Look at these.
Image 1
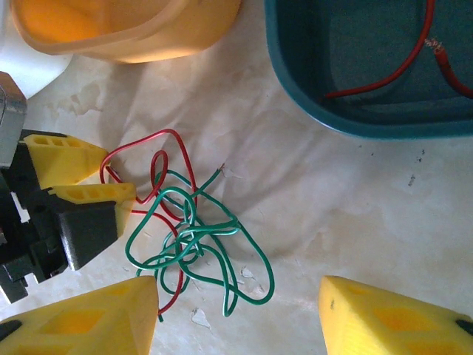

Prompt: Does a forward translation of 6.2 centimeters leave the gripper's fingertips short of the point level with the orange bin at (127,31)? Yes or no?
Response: Yes

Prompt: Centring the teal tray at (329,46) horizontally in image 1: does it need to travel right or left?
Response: left

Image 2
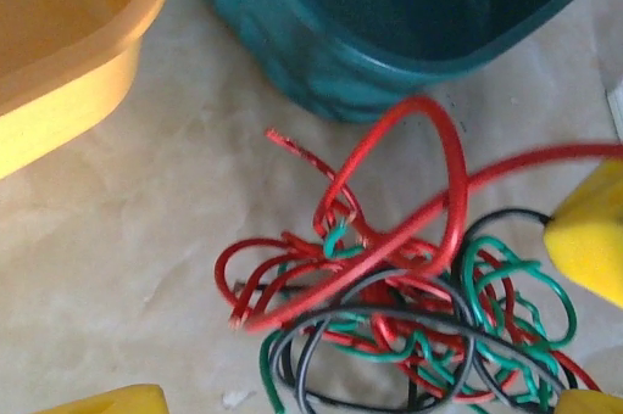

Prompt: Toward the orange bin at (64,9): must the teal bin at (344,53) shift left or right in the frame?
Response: left

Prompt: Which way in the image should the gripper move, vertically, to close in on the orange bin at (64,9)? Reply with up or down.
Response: up

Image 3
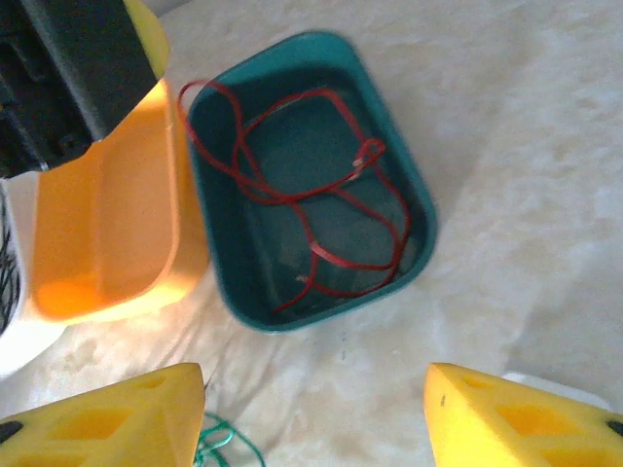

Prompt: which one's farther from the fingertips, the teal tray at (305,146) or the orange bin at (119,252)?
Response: orange bin

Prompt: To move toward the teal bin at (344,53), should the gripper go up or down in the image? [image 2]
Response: up

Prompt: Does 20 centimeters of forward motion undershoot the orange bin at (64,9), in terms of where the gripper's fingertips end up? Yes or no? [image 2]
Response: No

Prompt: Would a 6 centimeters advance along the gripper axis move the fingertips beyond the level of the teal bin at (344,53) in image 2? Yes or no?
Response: No

